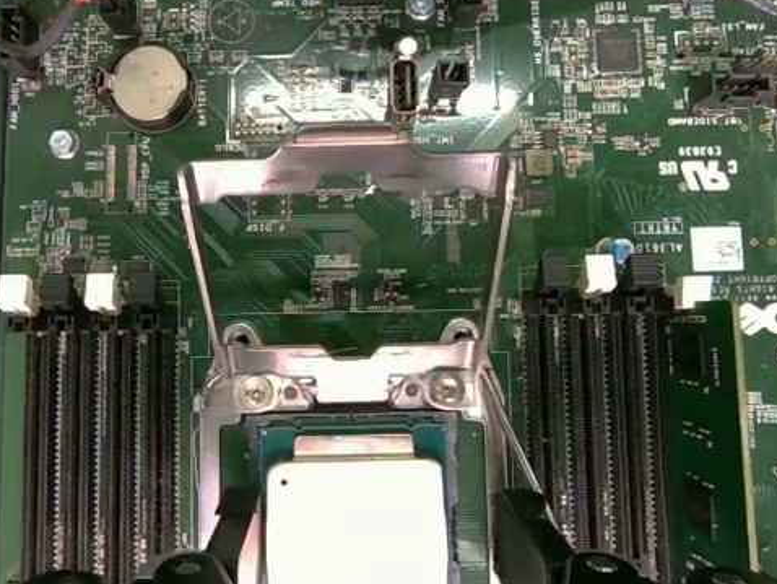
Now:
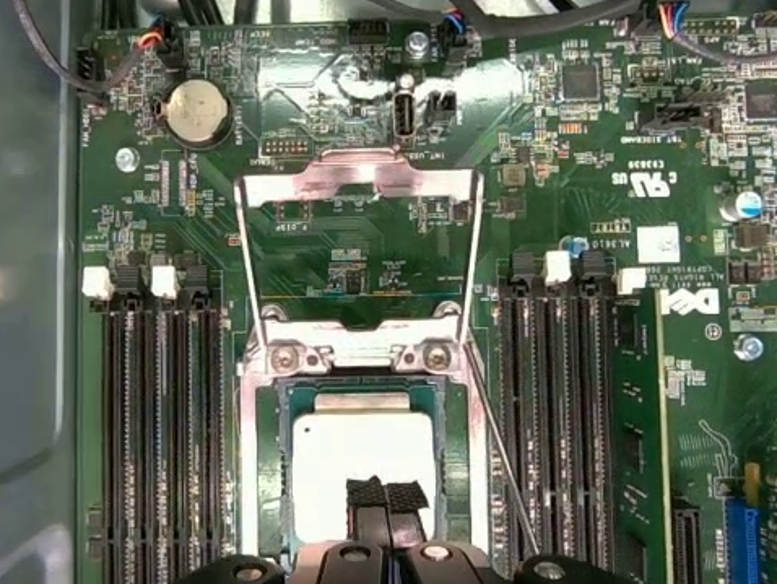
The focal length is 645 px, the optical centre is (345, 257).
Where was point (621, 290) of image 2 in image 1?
[680, 304]
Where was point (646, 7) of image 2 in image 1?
out of view
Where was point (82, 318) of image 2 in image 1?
[1, 339]
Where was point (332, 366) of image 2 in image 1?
[315, 401]
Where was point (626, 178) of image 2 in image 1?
[676, 167]
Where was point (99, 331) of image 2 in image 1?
[23, 355]
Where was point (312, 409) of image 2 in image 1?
[291, 455]
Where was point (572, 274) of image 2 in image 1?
[618, 283]
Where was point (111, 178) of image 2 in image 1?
[44, 166]
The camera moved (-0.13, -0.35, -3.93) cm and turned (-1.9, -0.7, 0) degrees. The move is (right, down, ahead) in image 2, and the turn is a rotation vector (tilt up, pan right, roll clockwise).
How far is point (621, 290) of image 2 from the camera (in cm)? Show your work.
Same point in image 1: (680, 304)
Lens distortion: small
Without the rotation = (680, 304) rotated by (1.9, 0.7, 0) degrees = (689, 283)
Parallax in x = 689 − 621 = 68 px
Pixels from centre = 689 − 345 = 344 px
Depth = (focal length × move right − pixels from centre × move ahead) / parallax = (645 × (-0.13) − 344 × (-3.93)) / 68 = (-83.85 − (-1351.92)) / 68 = 1268.07 / 68 = 18.6 cm
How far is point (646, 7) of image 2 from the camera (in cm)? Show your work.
Same point in image 1: out of view, so can't triangulate
Depth ≈ 19.5 cm
